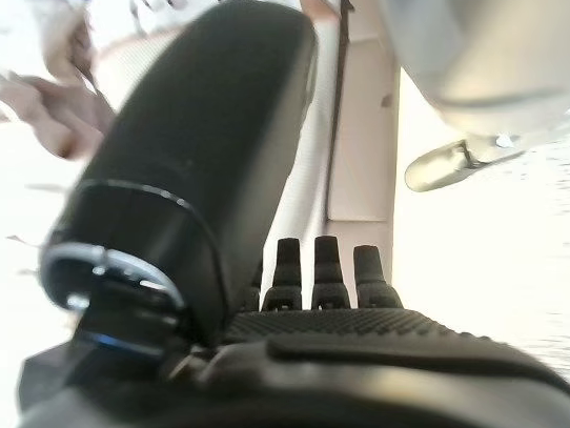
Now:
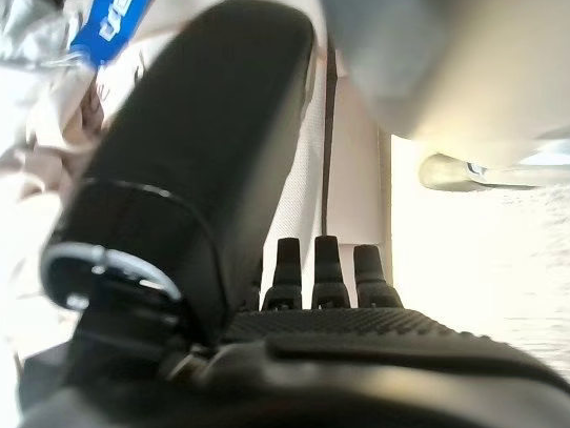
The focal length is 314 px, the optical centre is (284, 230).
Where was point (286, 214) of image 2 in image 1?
[307, 170]
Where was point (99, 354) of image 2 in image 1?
on the gripper
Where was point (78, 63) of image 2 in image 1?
out of view
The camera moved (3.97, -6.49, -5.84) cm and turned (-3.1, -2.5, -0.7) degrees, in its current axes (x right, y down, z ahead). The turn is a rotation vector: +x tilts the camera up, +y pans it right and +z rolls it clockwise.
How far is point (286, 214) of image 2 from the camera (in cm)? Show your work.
In image 1: (307, 170)
Lens distortion: small
Corrected for the turn = (307, 170) rotated by (3.1, 2.5, 0.7) degrees = (322, 152)
Parallax in y = 152 - 214 = -62 px
Pixels from centre = 152 - 230 = -78 px
Depth = (focal length × move down - pixels from centre × move ahead) / parallax = (314 × (-6.49) - (-78) × (-5.84)) / (-62) = (-2037.86 - 455.52) / (-62) = -2493.38 / (-62) = 40.2 cm
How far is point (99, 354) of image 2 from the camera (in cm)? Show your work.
In image 1: it moves with the camera, so can't triangulate
Depth by eye ≈ 5.5 cm
